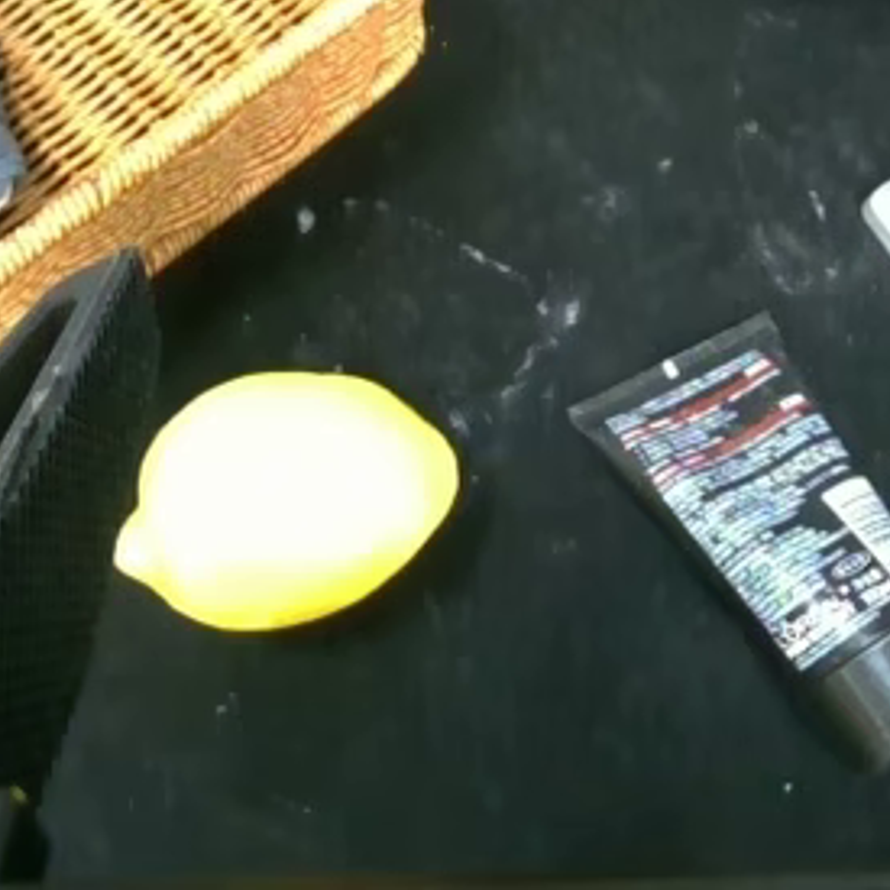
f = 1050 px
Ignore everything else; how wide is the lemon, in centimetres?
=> Maybe 6.8 cm.
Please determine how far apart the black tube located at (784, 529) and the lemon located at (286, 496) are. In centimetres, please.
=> Roughly 14.0 cm in a straight line.
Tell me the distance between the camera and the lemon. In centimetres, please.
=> It's about 25.5 cm away.
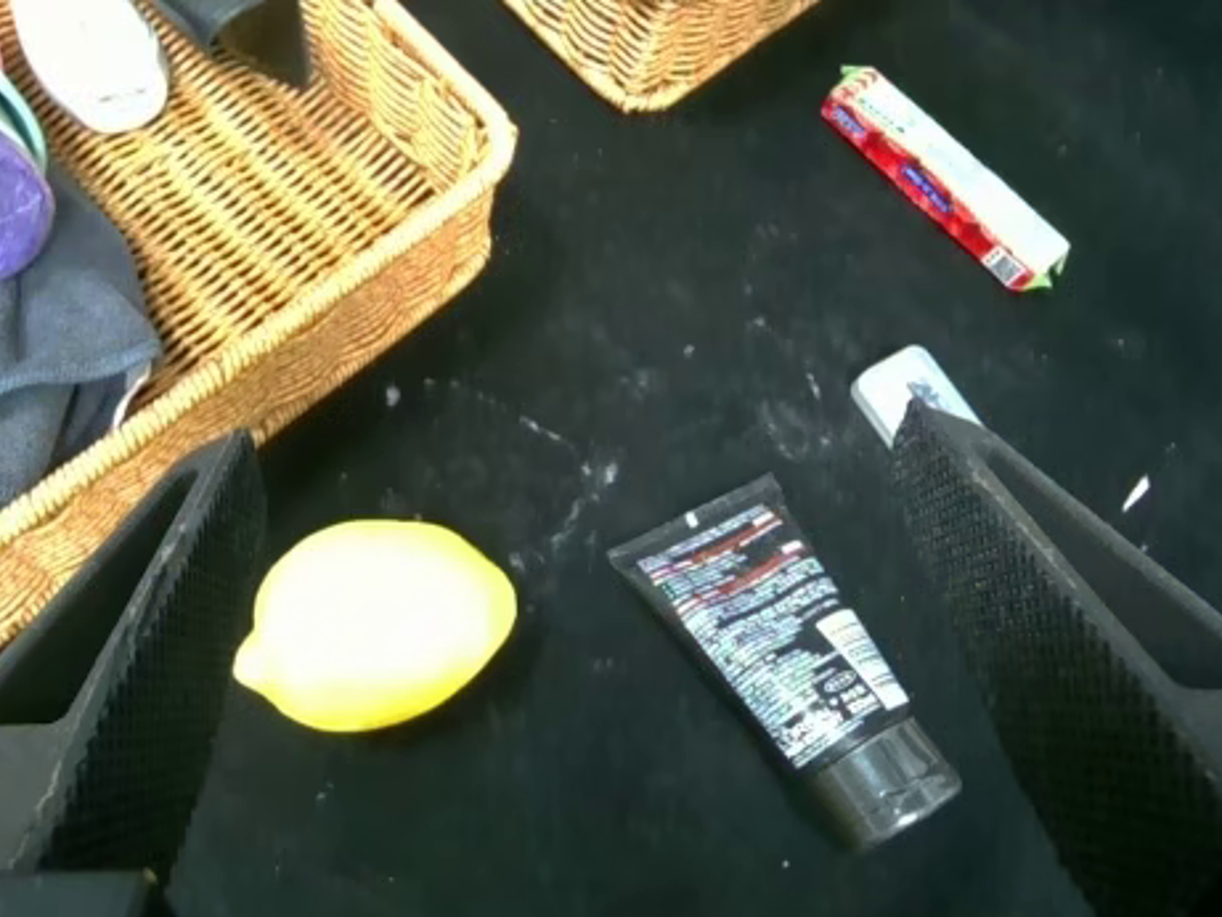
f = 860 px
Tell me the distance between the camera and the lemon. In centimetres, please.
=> It's about 25.5 cm away.
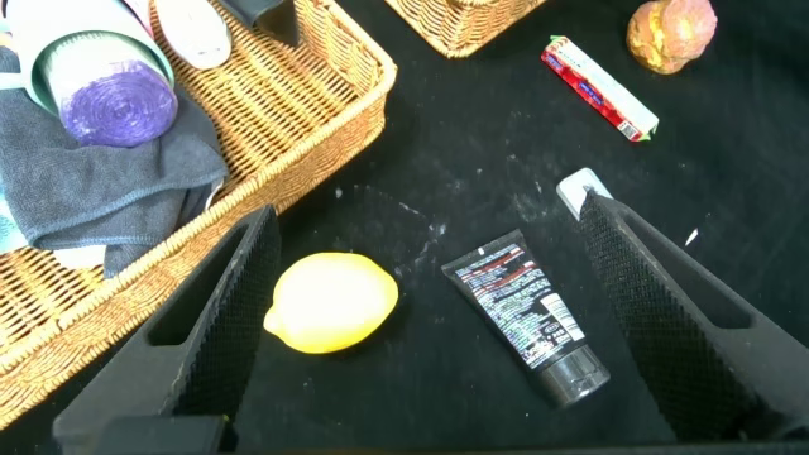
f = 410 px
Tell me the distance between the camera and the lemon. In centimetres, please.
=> It's about 25.5 cm away.
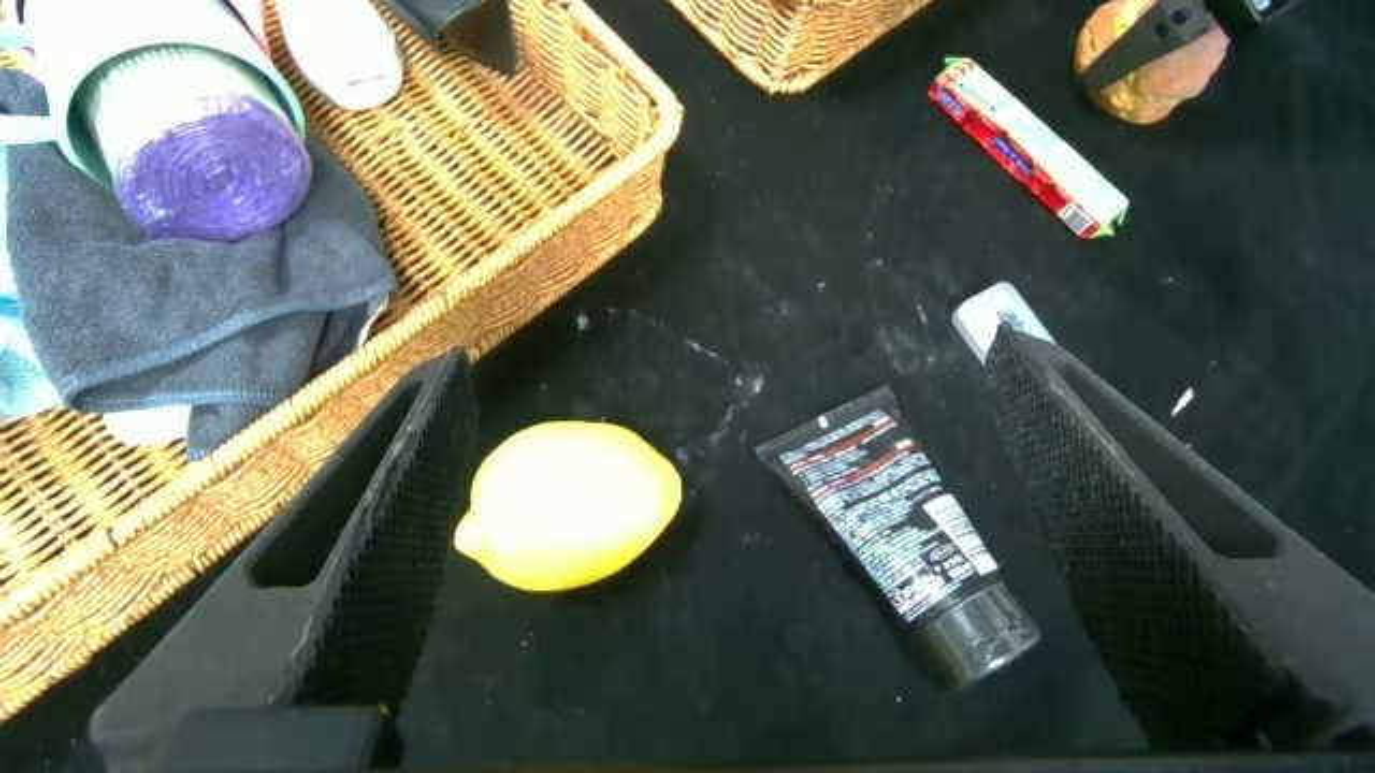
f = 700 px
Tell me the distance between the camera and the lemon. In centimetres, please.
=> It's about 25.7 cm away.
